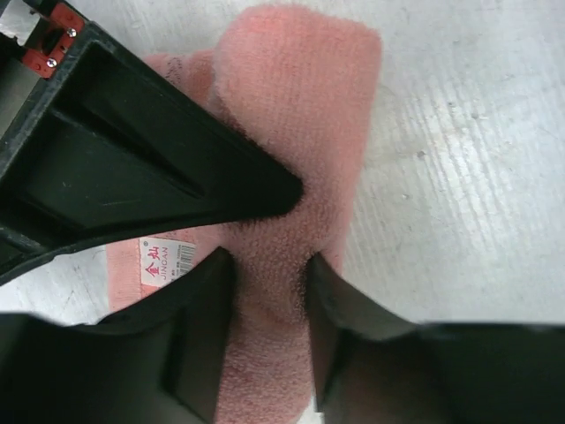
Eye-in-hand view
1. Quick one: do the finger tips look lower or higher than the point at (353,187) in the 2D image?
lower
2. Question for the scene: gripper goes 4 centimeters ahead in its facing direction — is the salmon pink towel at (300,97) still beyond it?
no
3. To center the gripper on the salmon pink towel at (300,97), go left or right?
right
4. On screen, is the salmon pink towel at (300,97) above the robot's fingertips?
yes
